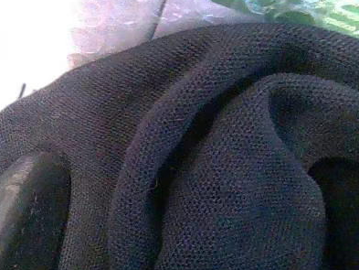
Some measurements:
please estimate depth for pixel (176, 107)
about 3.0in
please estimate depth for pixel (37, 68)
about 4.5in
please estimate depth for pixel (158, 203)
about 3.0in
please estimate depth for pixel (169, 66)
about 3.3in
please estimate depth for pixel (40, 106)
about 3.7in
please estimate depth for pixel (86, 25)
about 3.8in
